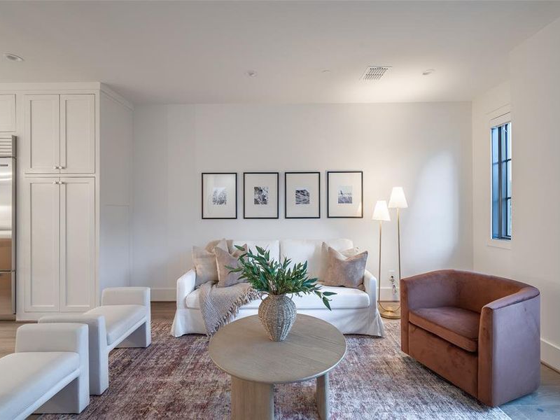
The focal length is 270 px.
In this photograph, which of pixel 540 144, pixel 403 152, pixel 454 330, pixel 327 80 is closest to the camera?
pixel 454 330

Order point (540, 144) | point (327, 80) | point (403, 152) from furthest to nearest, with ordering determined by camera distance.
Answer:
point (403, 152) > point (327, 80) > point (540, 144)

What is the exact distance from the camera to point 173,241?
12.9 ft

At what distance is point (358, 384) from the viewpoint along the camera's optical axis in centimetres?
208

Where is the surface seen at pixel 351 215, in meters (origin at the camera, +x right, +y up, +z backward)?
(1.01, -0.07, -3.90)

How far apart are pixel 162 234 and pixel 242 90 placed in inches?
89.0

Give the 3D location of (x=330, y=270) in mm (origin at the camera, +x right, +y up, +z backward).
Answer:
(585, -698, -3161)

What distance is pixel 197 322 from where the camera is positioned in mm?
2905

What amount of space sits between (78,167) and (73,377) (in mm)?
2461

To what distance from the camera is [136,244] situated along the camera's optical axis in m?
3.93

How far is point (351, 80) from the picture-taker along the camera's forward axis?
3.19 metres

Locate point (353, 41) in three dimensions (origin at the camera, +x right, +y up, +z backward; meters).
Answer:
(0.65, 1.49, -2.43)

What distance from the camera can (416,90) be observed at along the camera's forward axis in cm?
348

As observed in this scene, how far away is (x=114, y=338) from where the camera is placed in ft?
6.97

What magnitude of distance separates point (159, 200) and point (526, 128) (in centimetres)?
431

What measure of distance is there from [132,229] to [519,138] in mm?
4674

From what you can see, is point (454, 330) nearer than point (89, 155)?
Yes

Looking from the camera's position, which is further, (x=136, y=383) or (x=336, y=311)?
(x=336, y=311)

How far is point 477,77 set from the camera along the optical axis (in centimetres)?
316

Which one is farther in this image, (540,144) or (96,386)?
(540,144)

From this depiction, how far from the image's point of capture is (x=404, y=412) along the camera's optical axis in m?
1.79

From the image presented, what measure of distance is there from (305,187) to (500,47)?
249 cm

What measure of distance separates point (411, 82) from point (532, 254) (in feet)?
7.19
